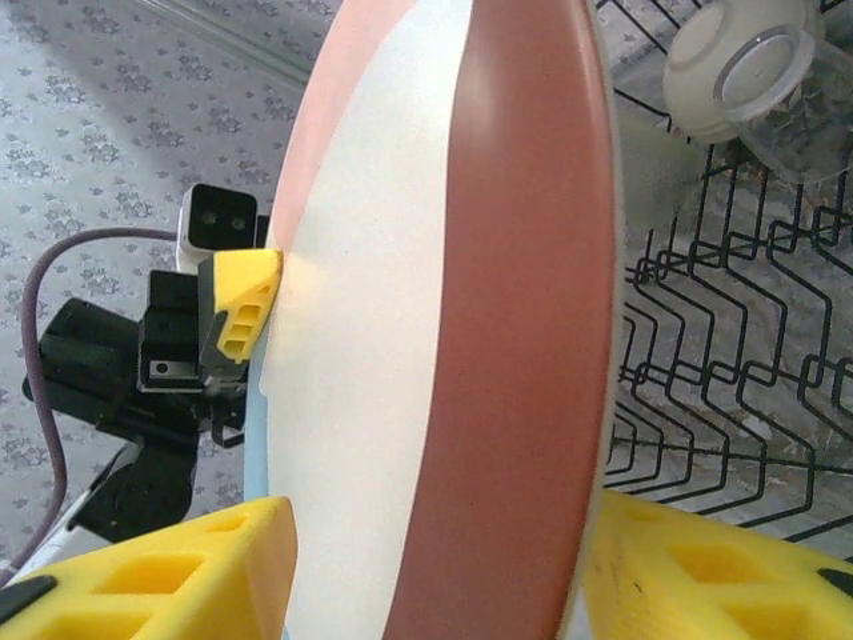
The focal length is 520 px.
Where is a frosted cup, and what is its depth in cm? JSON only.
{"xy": [783, 92], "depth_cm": 29.6}
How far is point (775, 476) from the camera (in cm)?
32.4
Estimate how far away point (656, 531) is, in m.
0.073
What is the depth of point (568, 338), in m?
0.064
